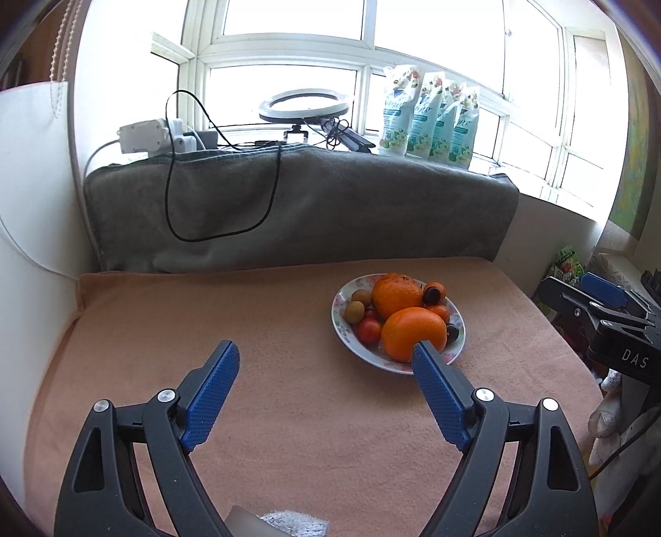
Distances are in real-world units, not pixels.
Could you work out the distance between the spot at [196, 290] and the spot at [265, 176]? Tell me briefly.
My estimate is 203mm.

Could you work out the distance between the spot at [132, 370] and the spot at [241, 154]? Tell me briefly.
My estimate is 322mm.

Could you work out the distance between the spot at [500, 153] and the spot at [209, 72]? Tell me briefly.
My estimate is 1597mm.

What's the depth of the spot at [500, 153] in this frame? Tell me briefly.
Around 1130mm.

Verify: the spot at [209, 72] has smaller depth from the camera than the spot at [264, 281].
no

